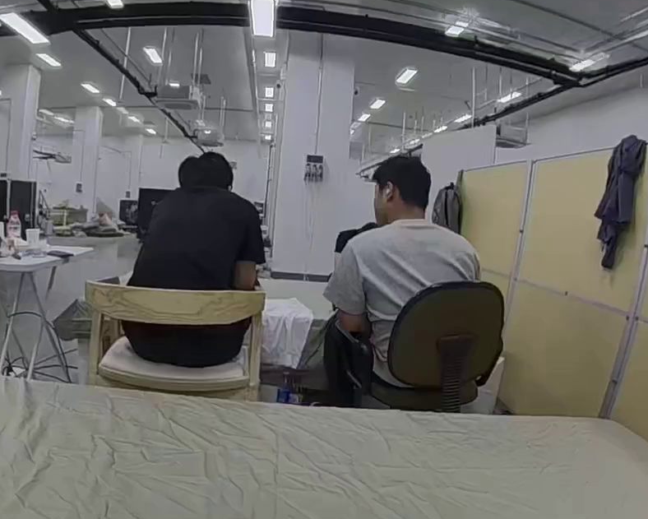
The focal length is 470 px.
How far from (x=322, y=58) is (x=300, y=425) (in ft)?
21.153

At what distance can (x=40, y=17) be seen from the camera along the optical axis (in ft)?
16.581

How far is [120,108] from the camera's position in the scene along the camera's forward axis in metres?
7.597

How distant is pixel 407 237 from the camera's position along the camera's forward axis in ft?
5.086

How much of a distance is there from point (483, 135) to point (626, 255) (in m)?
2.011

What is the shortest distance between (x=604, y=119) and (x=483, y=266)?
6053mm

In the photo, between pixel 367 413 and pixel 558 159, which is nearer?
pixel 367 413

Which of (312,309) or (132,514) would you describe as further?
(312,309)

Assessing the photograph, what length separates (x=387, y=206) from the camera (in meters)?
1.634

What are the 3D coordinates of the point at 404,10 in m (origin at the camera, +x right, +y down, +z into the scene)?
(1.337, -3.879, 6.650)

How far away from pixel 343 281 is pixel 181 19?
5.670 meters

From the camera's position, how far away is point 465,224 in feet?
10.467

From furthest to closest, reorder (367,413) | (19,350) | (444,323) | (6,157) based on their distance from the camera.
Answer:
(6,157) → (19,350) → (444,323) → (367,413)

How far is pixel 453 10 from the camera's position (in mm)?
6918

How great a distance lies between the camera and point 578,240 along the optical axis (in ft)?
6.428

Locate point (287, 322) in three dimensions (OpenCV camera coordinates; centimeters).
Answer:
(-15.8, 27.2, 202.0)

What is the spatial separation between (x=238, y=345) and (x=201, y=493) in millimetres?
784

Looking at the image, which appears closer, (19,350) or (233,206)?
(233,206)

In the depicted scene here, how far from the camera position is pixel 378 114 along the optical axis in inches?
310.05

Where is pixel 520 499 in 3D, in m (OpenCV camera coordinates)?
(0.368, 0.416, 0.724)

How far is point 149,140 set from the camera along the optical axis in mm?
7801

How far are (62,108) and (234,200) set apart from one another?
7596 mm

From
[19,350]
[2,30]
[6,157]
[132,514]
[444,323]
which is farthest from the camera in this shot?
[6,157]
